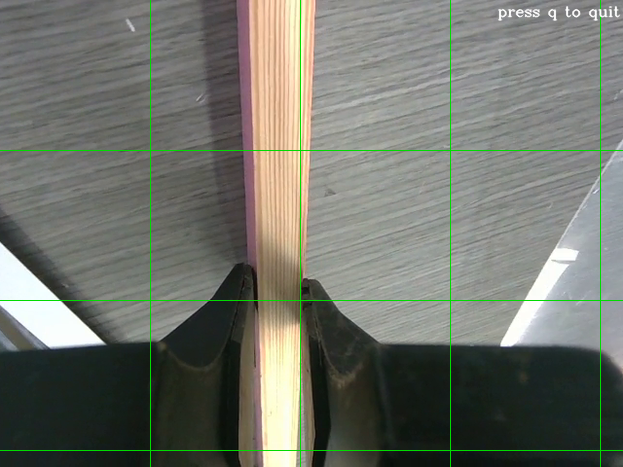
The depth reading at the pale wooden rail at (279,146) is 0.114 m.
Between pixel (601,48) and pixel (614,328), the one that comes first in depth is pixel (601,48).
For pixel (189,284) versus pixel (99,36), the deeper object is pixel (189,284).
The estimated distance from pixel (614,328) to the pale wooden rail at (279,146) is 0.252 m.
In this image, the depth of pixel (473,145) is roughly 0.158 m.
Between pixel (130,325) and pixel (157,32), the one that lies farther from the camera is pixel (130,325).
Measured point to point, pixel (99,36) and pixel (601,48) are 0.165 m apart.
